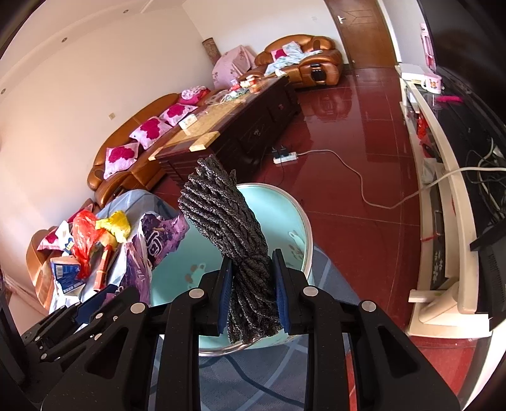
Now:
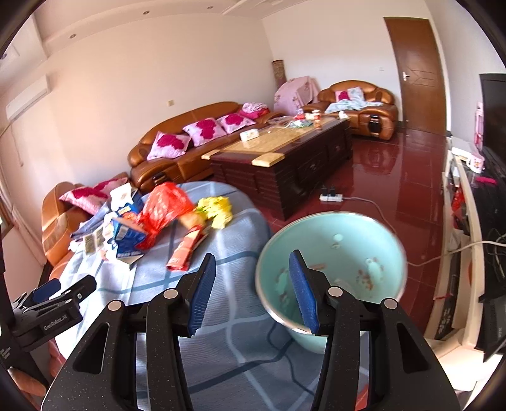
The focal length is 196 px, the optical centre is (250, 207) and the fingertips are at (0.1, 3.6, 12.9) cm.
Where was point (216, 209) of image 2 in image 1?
[109, 226]
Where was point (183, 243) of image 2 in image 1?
[99, 266]
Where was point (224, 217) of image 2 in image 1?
[120, 231]
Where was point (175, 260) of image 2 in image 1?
[96, 284]
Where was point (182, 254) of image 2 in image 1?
[99, 277]
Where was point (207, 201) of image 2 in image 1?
[101, 222]
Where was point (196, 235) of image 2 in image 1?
[106, 255]
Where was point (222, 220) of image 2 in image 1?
[120, 234]
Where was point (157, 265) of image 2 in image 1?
[91, 291]
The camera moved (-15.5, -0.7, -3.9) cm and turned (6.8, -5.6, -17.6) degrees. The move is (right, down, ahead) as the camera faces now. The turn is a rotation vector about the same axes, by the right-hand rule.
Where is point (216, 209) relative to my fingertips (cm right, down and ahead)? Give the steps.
In image 1: (109, 226)
Lens distortion: too large to triangulate
Depth ≈ 32.9 cm
Right of the camera = (x - centre x) · depth / focal length = (216 - 250) · 32.9 / 196 = -5.7 cm
Down from the camera = (y - centre y) · depth / focal length = (209 - 207) · 32.9 / 196 = 0.3 cm
Offset = (right, down, depth) - fingertips = (-5.7, 0.3, 32.9) - (0.1, 3.6, 12.9) = (-5.8, -3.3, 20.0) cm
Between the fingers? no
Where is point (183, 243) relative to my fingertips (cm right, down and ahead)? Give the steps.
In image 1: (99, 266)
Lens distortion: too large to triangulate
Depth ≈ 32.0 cm
Right of the camera ≈ -11.5 cm
Down from the camera ≈ 6.3 cm
Offset = (right, down, depth) - fingertips = (-11.5, 6.3, 32.0) - (0.1, 3.6, 12.9) = (-11.6, 2.7, 19.1) cm
Between the fingers? no
